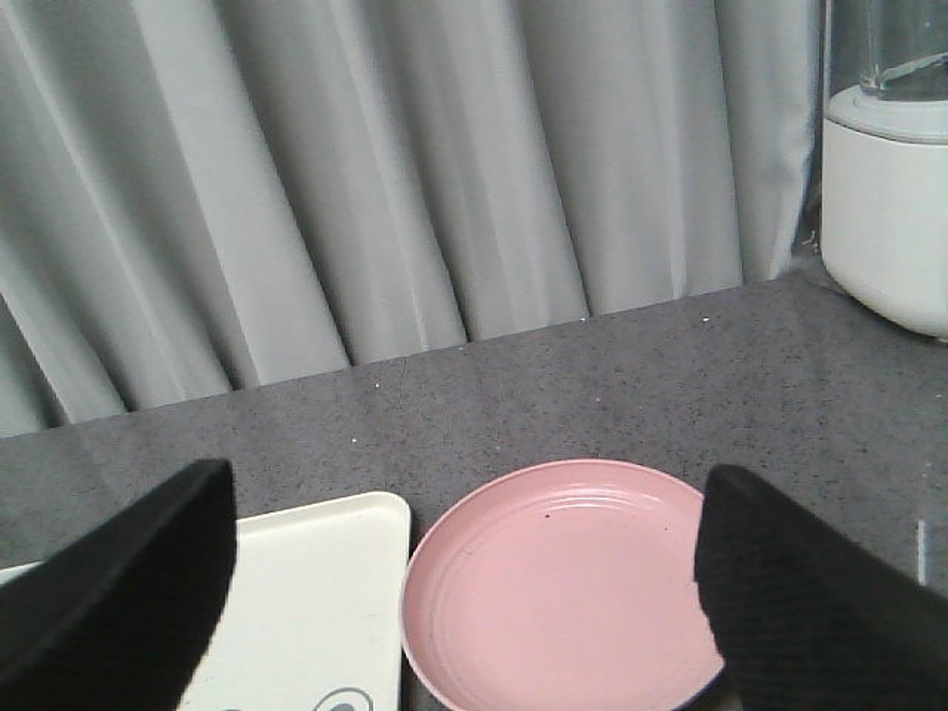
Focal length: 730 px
[request] Which way is the pink plate from the fingertips, left or right, and how far? Reply in plain English.
[reply] With respect to the gripper tips, the lateral displacement of the pink plate is 49 millimetres right.
[request] Along the gripper's forward direction, how far do the fingertips have left to the pink plate? Reply in plain English.
[reply] The approach-axis offset between the TCP and the pink plate is 252 millimetres.
[request] Need the vertical delta between the gripper's pointing axis and the pink plate in end-effector coordinates. Reply in plain English.
[reply] From the hand camera's perspective, the pink plate is offset from the gripper centerline by 232 millimetres down.
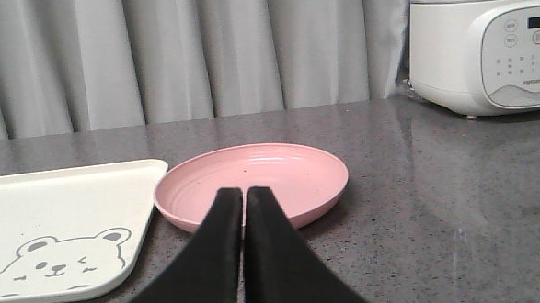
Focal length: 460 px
[request] Which way is the winking bear drawing from the fingertips, left or right, and how far? Reply in plain English.
[reply] With respect to the gripper tips, the lateral displacement of the winking bear drawing is 167 millimetres left.
[request] Along the gripper's forward direction, how far do the fingertips have left to the pink plate? Reply in plain English.
[reply] The approach-axis offset between the TCP and the pink plate is 343 millimetres.
[request] Need the vertical delta between the gripper's pointing axis and the winking bear drawing in end-effector coordinates. Reply in plain English.
[reply] From the hand camera's perspective, the winking bear drawing is offset from the gripper centerline by 198 millimetres down.
